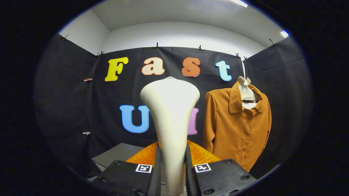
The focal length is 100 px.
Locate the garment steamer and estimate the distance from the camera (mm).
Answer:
(171, 119), 112 mm

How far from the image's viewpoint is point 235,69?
1018mm

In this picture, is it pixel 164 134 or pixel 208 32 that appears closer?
pixel 164 134

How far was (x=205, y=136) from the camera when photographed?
0.374m

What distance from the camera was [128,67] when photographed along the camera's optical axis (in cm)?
92.0

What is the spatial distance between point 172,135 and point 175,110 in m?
0.035

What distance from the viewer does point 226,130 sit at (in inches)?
13.77

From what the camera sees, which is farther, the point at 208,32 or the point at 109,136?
the point at 208,32

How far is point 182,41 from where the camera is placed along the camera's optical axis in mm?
1041

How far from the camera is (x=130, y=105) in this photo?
2.858 ft

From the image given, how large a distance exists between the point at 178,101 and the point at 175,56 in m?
1.008

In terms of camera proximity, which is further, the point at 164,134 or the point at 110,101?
the point at 110,101

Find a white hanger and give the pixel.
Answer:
(246, 91)

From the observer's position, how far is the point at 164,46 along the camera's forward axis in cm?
100.9

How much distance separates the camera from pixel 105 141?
802mm

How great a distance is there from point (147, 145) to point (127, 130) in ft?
0.872

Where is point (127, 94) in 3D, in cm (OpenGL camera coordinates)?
(-46.5, 4.4, -88.4)

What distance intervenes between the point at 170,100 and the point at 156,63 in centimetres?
95.1

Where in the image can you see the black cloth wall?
[69,101]

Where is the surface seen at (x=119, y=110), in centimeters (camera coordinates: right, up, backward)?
(-56.3, -14.7, -85.7)

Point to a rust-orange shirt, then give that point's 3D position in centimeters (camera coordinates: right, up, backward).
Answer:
(236, 128), at (27.9, -15.5, -34.8)
